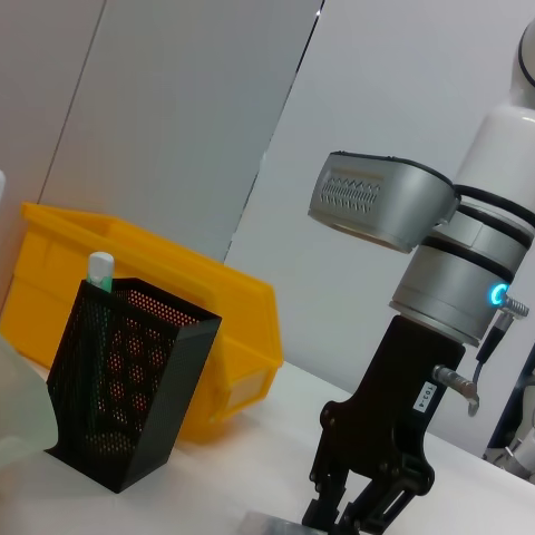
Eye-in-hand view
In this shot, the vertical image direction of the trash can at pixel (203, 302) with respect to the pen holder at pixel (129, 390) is up.
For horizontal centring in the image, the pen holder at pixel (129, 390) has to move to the right.
